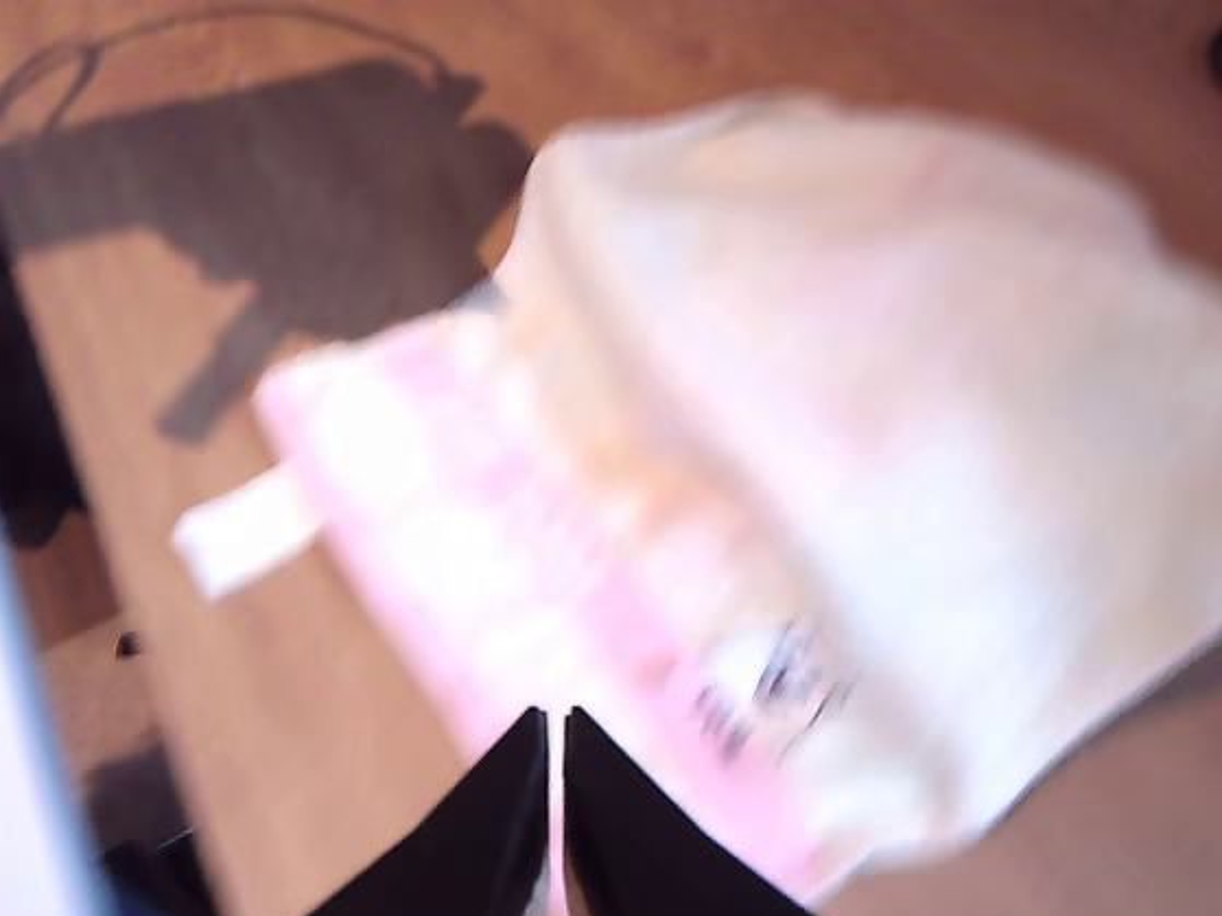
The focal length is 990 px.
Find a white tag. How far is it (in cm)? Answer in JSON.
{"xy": [252, 527], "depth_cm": 30.4}
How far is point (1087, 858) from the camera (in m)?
0.23
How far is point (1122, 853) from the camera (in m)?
0.23
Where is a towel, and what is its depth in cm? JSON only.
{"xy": [809, 438], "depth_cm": 27.1}
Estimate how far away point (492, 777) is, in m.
0.11
